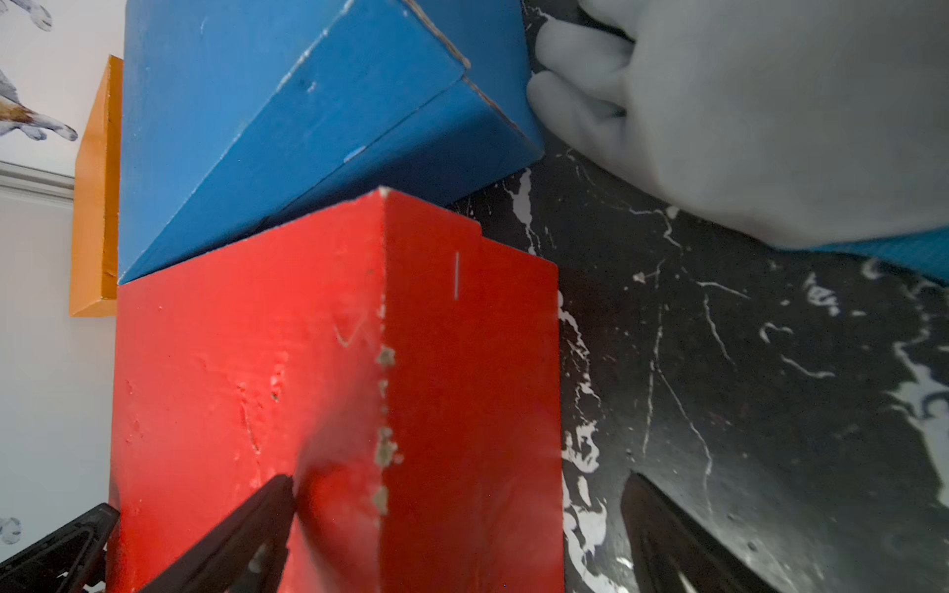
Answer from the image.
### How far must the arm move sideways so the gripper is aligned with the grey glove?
right: 10 cm

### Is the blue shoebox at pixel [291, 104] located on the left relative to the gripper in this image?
yes

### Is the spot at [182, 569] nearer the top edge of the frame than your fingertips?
no

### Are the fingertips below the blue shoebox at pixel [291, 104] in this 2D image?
yes

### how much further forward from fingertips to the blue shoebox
7 cm

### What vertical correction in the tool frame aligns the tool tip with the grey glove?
up: 9 cm

